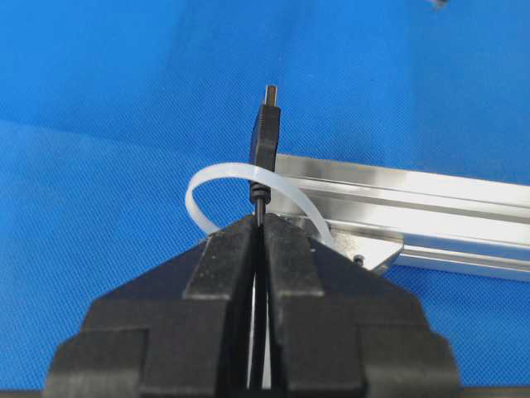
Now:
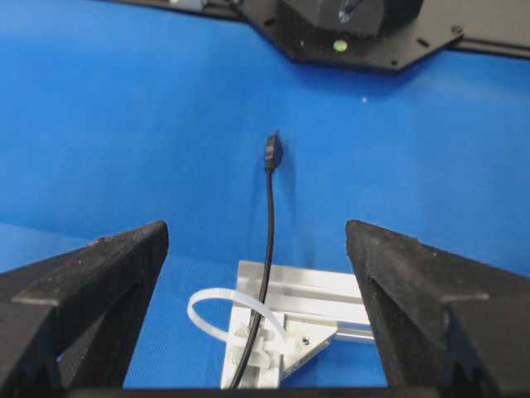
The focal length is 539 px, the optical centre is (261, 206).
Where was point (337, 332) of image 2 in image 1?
[401, 252]
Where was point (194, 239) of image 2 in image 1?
[202, 131]
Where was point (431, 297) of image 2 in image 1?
on the gripper
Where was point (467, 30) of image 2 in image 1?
out of view
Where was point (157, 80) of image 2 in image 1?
out of view
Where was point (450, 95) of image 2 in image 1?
out of view
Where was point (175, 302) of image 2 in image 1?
[174, 211]
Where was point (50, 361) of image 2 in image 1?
on the gripper
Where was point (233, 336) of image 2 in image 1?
hidden
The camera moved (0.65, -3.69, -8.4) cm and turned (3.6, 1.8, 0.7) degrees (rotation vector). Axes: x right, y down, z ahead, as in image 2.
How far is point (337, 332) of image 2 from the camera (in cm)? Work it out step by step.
In image 1: (401, 252)
Lens distortion: small
Corrected for the turn = (401, 252) rotated by (-3.6, -1.8, -0.7) degrees = (385, 284)
Shift in x = 385 - 337 = 48 px
Pixels from centre = 385 - 261 = 124 px
Depth = (focal length × move right - pixels from centre × move ahead) / shift = (539 × 0.65 - 124 × (-8.4)) / 48 = (350.35 - (-1041.6)) / 48 = 1391.95 / 48 = 29.0 cm
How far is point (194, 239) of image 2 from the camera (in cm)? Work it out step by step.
In image 1: (202, 131)
Lens distortion: small
Corrected for the turn = (202, 131) rotated by (-3.6, -1.8, -0.7) degrees = (185, 166)
Shift in y = 166 - 239 = -73 px
Pixels from centre = 166 - 206 = -40 px
Depth = (focal length × move down - pixels from centre × move ahead) / shift = (539 × (-3.69) - (-40) × (-8.4)) / (-73) = (-1988.91 - 336) / (-73) = -2324.91 / (-73) = 31.8 cm
